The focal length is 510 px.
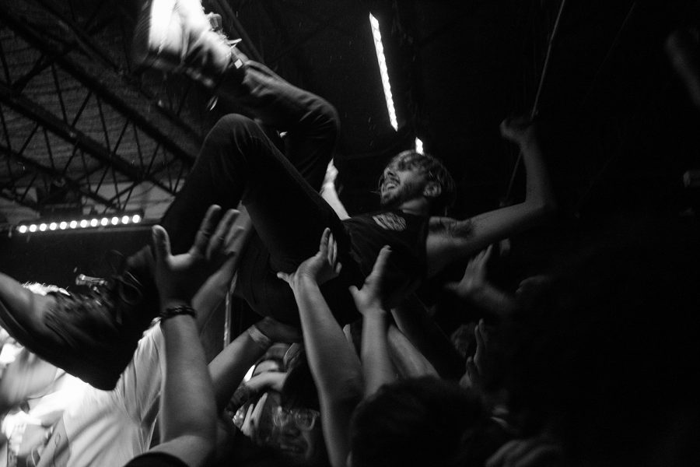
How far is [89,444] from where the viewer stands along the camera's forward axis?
4.58 feet

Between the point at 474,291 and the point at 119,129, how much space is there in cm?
585

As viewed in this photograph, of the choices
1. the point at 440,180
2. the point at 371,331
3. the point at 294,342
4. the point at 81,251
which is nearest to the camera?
the point at 371,331

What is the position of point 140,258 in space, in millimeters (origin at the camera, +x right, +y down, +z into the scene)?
(-508, 59, 1232)

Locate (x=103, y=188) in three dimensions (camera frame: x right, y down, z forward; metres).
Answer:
(-3.89, -0.71, 8.03)

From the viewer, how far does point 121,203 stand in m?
7.81

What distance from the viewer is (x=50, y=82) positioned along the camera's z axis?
17.9ft

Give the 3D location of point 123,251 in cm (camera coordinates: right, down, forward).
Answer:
(-291, 22, 653)

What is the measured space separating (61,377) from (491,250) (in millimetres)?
1653

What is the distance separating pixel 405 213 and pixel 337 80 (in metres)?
3.60

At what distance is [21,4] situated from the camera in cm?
441

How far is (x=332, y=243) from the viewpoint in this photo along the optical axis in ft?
4.79

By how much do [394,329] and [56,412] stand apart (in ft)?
3.56

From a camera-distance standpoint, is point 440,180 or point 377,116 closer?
point 440,180

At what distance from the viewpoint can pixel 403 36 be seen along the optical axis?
4.03 m

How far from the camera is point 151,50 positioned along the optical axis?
4.19 feet

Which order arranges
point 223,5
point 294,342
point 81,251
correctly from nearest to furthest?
point 294,342 → point 223,5 → point 81,251

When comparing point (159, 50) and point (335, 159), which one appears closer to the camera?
point (159, 50)

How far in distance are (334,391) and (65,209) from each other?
743 centimetres

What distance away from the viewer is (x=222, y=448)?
1422 millimetres

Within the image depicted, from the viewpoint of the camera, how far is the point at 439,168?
2242 mm

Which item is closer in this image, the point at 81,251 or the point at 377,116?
the point at 377,116

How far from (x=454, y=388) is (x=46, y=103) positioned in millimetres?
6520
